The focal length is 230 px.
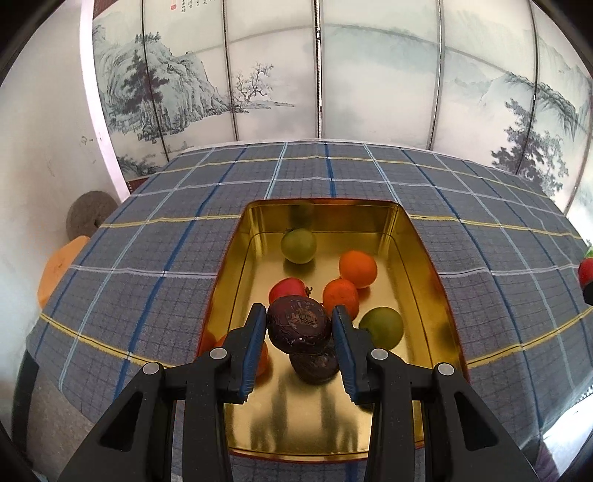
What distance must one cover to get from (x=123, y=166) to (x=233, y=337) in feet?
5.84

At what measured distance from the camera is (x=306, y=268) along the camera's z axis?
23.9 centimetres

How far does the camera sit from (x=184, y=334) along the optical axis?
0.18 metres

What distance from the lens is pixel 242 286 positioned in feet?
0.72

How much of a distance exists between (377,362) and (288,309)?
0.06 m

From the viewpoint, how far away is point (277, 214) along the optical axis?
0.26 meters

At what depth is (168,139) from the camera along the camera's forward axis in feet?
3.56

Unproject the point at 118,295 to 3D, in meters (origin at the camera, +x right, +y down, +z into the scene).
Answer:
(-0.221, 0.055, 0.213)

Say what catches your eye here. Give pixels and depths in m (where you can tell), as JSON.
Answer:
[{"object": "blue-grey plaid cloth", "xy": [167, 260], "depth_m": 0.255}, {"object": "orange stool", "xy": [59, 267]}, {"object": "round stone", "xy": [87, 217]}, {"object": "painted folding screen", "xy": [334, 74], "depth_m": 0.671}, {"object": "dark purple fruit", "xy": [298, 323], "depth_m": 0.110}, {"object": "gold-lined red tin", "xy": [419, 247], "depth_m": 0.191}]

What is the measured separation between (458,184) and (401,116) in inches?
21.51

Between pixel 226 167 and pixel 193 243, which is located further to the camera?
pixel 226 167

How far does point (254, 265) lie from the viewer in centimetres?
24.4

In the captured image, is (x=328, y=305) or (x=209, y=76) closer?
(x=328, y=305)

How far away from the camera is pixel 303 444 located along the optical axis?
118 millimetres

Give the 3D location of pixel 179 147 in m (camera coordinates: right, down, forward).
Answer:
(-0.701, -0.618, 1.126)

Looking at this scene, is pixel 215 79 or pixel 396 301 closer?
pixel 396 301

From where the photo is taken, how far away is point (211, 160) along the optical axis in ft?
1.62

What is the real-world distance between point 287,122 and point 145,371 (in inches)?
40.71
